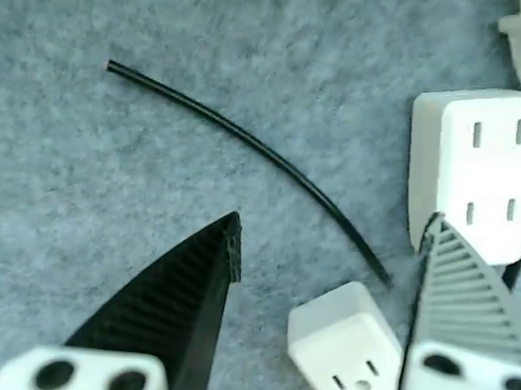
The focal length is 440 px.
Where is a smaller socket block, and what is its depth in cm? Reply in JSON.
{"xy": [345, 343], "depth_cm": 14.0}
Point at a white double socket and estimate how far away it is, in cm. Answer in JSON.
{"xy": [475, 164], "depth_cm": 12.9}
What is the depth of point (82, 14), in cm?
13.1
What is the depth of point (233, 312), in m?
0.161
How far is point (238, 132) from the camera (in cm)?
14.0
